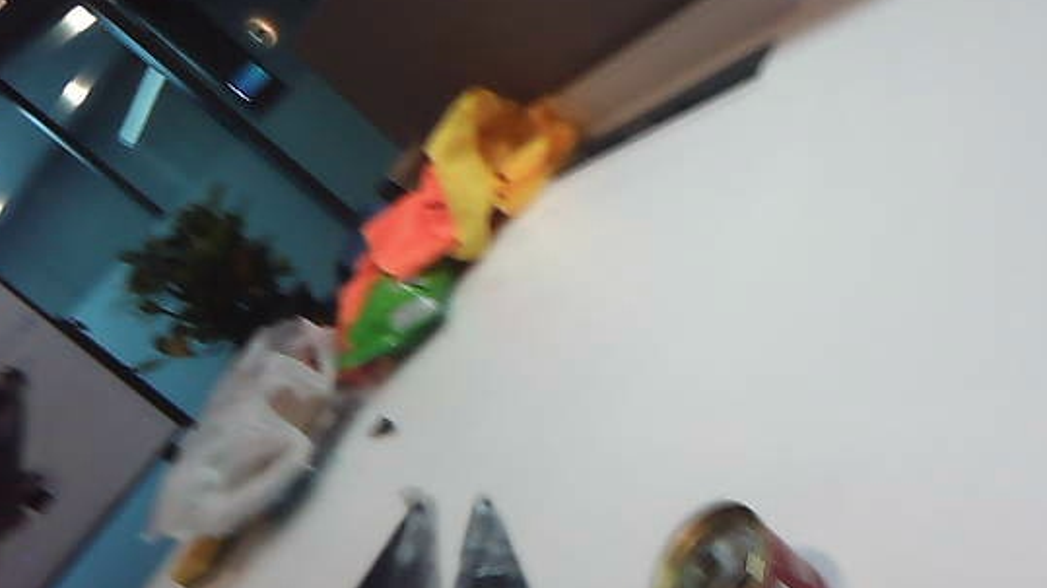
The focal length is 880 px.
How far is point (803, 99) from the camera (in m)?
0.636
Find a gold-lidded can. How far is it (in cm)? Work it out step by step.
Pixel: (729, 579)
Edge pixels: (657, 570), (814, 570)
Size in pixels = 814 - 657 = 157 px
Real size ≈ 5.7 cm
Distance from the camera = focal length * real size / size in pixels = 880 * 5.7 / 157 = 31.9 cm
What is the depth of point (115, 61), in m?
3.790
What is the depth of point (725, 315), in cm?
50.4
